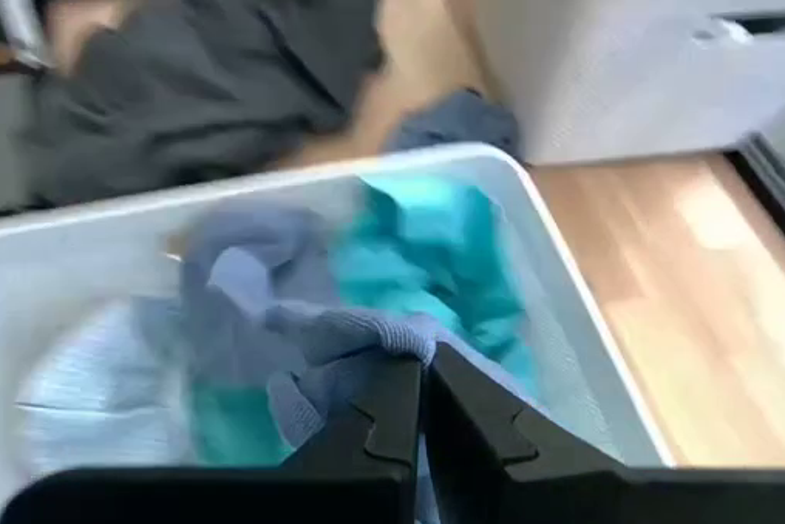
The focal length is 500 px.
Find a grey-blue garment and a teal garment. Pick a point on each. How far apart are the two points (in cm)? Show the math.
Grey-blue garment: at (464, 118), depth ≈ 53.5 cm
Teal garment: at (419, 263), depth ≈ 29.0 cm
Offset in the image plane ≈ 17.7 cm
Depth offset = 53.5 − 29.0 = 24.5 cm
Straight-line distance = √(offset in the image plane² + depth offset²) = √(17.7² + 24.5²) = 30.2 cm
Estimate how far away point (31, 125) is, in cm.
43.6
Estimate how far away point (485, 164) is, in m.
0.278
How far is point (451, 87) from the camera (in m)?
0.595
